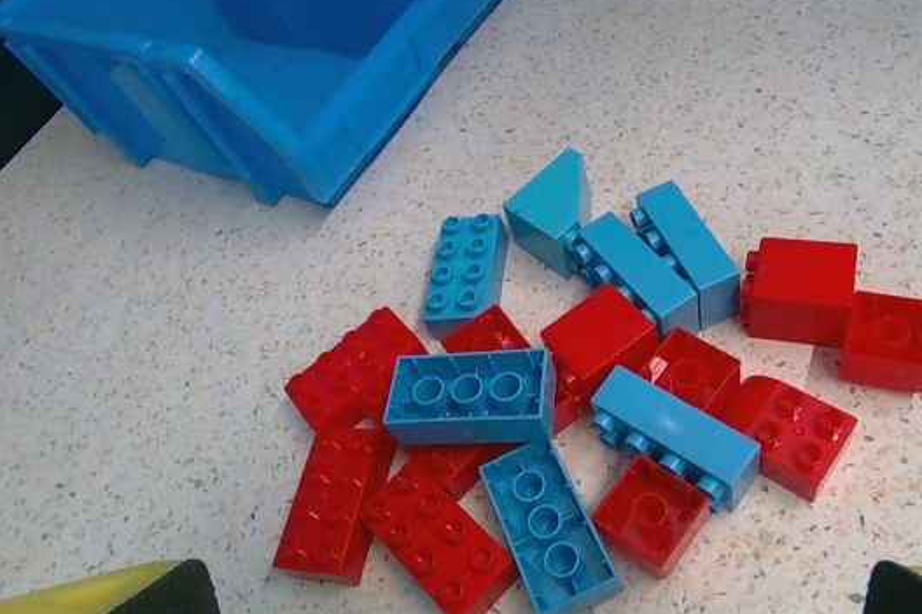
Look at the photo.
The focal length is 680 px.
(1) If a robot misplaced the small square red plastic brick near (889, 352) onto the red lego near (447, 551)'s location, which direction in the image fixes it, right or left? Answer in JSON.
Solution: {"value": "right"}
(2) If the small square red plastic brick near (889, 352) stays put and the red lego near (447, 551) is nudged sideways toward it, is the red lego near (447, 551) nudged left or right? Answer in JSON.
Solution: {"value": "right"}
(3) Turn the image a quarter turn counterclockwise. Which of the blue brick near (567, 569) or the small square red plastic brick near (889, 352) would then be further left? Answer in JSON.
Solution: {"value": "the small square red plastic brick"}
